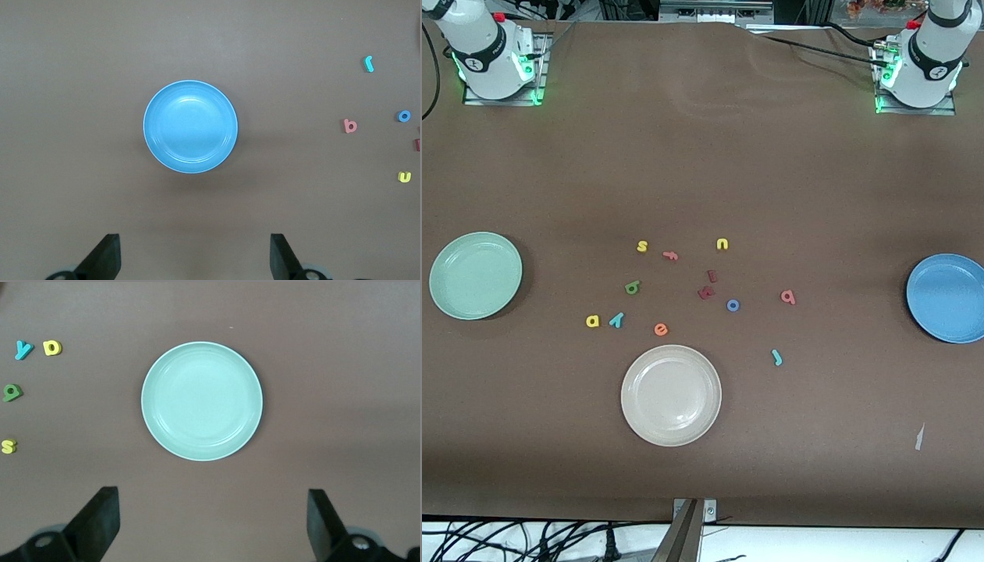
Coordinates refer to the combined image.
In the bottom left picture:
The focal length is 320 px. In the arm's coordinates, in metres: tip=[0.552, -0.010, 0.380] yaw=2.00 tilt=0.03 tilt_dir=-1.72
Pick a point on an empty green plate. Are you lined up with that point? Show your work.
Empty green plate: at (203, 400)
Where the gripper would land: (235, 393)
Gap right in the picture: about -0.054 m
Gap up in the picture: about -0.012 m
Picture right, in the arm's axes = (cos(yaw), sin(yaw)) = (cos(2.00), sin(2.00)) = (-0.416, 0.909)
Picture up, in the arm's axes = (-sin(yaw), cos(yaw)) = (-0.909, -0.416)
Move = gap right * picture right + gap up * picture up = -0.054 * (-0.416, 0.909) + (-0.012) * (-0.909, -0.416) = (0.033, -0.044) m
New position = tip + move = (0.552, -0.010) + (0.033, -0.044) = (0.585, -0.054) m
Length of the move = sqrt(0.033^2 + (-0.044)^2) = 0.055 m
Lined up (within 0.02 m)? 0.055 >= 0.02, so no
